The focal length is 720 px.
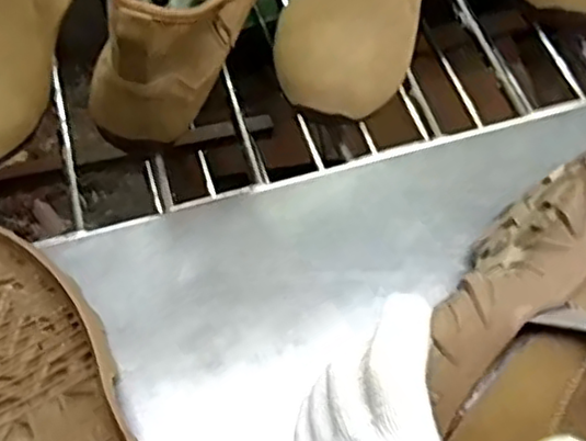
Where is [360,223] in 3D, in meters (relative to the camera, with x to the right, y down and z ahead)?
(0.043, 0.003, 0.503)

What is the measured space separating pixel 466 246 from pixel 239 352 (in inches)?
6.44

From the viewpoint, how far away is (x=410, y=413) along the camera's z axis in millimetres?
328

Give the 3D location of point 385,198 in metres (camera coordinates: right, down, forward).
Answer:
(0.060, -0.015, 0.515)

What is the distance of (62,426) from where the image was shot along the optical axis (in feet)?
1.324

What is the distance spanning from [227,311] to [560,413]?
0.199m

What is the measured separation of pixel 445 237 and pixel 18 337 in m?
0.286

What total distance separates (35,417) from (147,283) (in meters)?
0.115

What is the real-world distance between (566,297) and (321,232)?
0.170 metres

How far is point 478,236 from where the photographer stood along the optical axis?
495 mm

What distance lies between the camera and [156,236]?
497 millimetres

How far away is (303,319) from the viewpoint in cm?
46.6

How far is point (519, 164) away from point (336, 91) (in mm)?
134

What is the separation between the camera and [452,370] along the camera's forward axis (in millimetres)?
352

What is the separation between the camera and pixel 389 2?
56.0 cm

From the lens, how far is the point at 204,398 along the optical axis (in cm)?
43.3

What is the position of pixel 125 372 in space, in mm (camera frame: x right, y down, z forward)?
(-106, 95, 440)

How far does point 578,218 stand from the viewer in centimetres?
39.6
